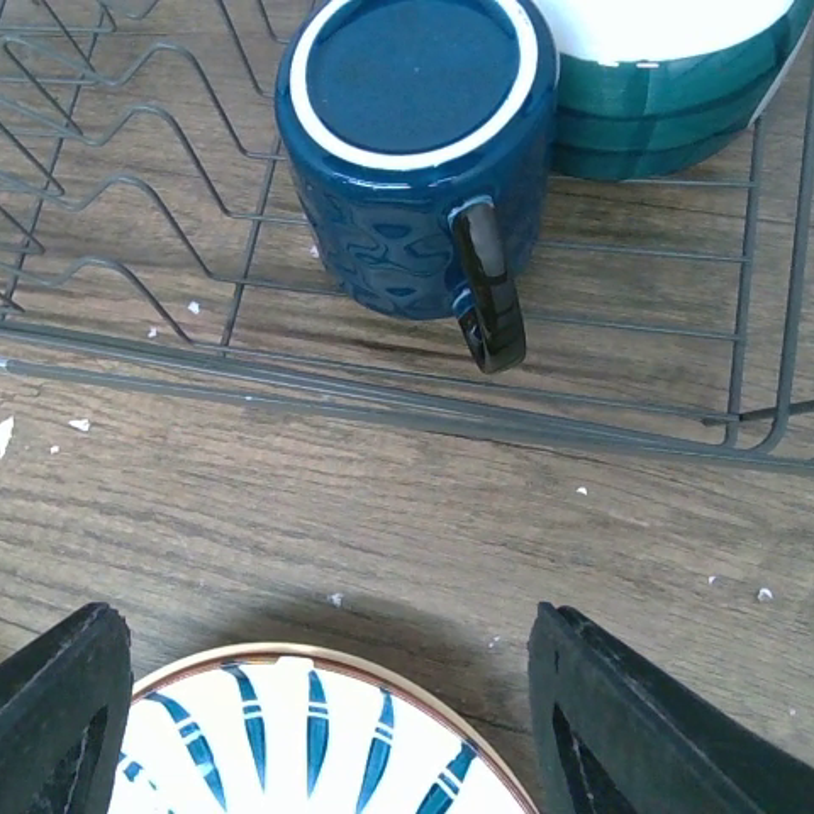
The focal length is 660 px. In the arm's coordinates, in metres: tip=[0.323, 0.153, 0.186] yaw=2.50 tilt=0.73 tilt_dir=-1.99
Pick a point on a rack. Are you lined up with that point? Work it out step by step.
Rack: pixel (105, 229)
Where the gripper would land, going straight down: (414, 609)
Error right in the picture: about -0.145 m
Error up in the picture: about 0.177 m
Picture right, in the arm's axes = (cos(yaw), sin(yaw)) = (cos(2.50), sin(2.50)) = (-0.801, 0.598)
Picture up, in the arm's axes = (-sin(yaw), cos(yaw)) = (-0.598, -0.801)
Move = error right * picture right + error up * picture up = -0.145 * (-0.801, 0.598) + 0.177 * (-0.598, -0.801) = (0.010, -0.228) m
New position = tip + move = (0.323, 0.153) + (0.010, -0.228) = (0.333, -0.075) m
Length of the move = sqrt(0.010^2 + (-0.228)^2) = 0.228 m
Lined up (within 0.02 m)? 0.228 >= 0.02, so no
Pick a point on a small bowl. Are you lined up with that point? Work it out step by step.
Small bowl: pixel (663, 80)
Where the gripper would land, going straight down: (414, 609)
Error right in the picture: about 0.090 m
Error up in the picture: about 0.166 m
Picture right, in the arm's axes = (cos(yaw), sin(yaw)) = (cos(2.50), sin(2.50)) = (-0.801, 0.598)
Picture up, in the arm's axes = (-sin(yaw), cos(yaw)) = (-0.598, -0.801)
Move = error right * picture right + error up * picture up = 0.090 * (-0.801, 0.598) + 0.166 * (-0.598, -0.801) = (-0.171, -0.079) m
New position = tip + move = (0.323, 0.153) + (-0.171, -0.079) = (0.152, 0.074) m
Length of the move = sqrt((-0.171)^2 + (-0.079)^2) = 0.188 m
Lined up (within 0.02 m)? 0.188 >= 0.02, so no
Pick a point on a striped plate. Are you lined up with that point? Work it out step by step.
Striped plate: pixel (248, 728)
Where the gripper would land, going straight down: (414, 609)
Error right in the picture: about -0.059 m
Error up in the picture: about -0.041 m
Picture right, in the arm's axes = (cos(yaw), sin(yaw)) = (cos(2.50), sin(2.50)) = (-0.801, 0.598)
Picture up, in the arm's axes = (-sin(yaw), cos(yaw)) = (-0.598, -0.801)
Move = error right * picture right + error up * picture up = -0.059 * (-0.801, 0.598) + (-0.041) * (-0.598, -0.801) = (0.072, -0.002) m
New position = tip + move = (0.323, 0.153) + (0.072, -0.002) = (0.395, 0.151) m
Length of the move = sqrt(0.072^2 + (-0.002)^2) = 0.072 m
Lined up (within 0.02 m)? 0.072 >= 0.02, so no
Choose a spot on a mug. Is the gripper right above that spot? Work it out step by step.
Mug: pixel (414, 105)
Where the gripper would land, going straight down: (414, 609)
Error right in the picture: about 0.012 m
Error up in the picture: about 0.139 m
Picture right, in the arm's axes = (cos(yaw), sin(yaw)) = (cos(2.50), sin(2.50)) = (-0.801, 0.598)
Picture up, in the arm's axes = (-sin(yaw), cos(yaw)) = (-0.598, -0.801)
Move = error right * picture right + error up * picture up = 0.012 * (-0.801, 0.598) + 0.139 * (-0.598, -0.801) = (-0.093, -0.104) m
New position = tip + move = (0.323, 0.153) + (-0.093, -0.104) = (0.230, 0.049) m
Length of the move = sqrt((-0.093)^2 + (-0.104)^2) = 0.140 m
Lined up (within 0.02 m)? 0.140 >= 0.02, so no
